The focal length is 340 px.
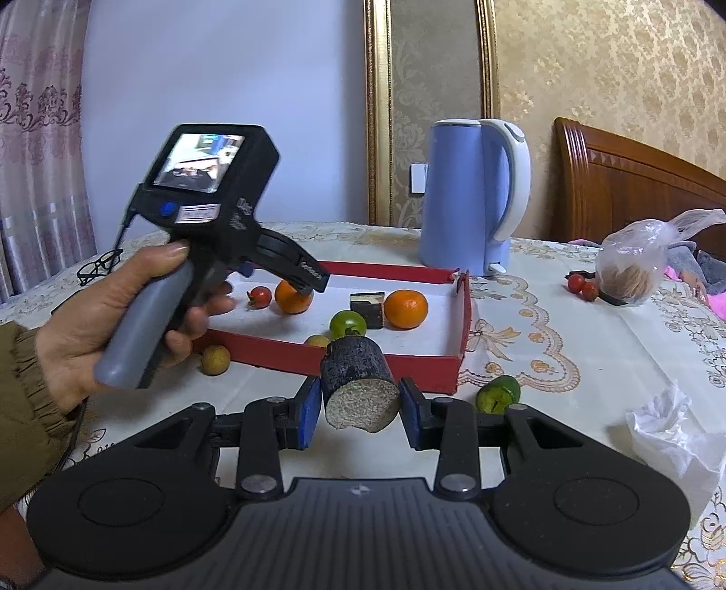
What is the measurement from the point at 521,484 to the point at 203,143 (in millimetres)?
235

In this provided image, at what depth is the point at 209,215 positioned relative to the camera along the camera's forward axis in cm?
17.6

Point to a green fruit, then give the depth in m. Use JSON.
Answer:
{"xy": [499, 395], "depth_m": 0.218}

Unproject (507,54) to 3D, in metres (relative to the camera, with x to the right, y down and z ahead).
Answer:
(0.488, -0.815, 0.817)

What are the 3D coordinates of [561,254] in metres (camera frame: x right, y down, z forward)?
(0.405, -0.095, 0.589)

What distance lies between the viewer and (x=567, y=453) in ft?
0.192

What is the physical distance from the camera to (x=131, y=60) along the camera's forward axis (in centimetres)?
85.5

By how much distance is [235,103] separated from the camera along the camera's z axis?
96.6 centimetres

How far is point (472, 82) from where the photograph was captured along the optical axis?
0.837m

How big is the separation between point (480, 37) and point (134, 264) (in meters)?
1.116

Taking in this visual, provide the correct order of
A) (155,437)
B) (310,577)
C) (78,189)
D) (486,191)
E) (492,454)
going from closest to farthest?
(310,577) < (155,437) < (492,454) < (486,191) < (78,189)

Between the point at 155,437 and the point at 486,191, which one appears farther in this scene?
the point at 486,191

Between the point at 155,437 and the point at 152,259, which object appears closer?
the point at 155,437

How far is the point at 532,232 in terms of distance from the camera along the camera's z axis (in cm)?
104.0

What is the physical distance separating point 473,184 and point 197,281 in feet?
1.256

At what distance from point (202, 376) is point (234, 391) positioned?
0.140ft

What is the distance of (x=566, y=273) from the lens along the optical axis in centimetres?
49.7

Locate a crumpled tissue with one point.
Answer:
(672,431)

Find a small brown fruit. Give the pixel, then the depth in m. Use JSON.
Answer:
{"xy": [216, 360], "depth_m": 0.272}

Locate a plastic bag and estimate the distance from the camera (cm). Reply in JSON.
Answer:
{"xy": [635, 263], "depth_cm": 33.8}

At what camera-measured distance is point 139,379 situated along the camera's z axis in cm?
17.3
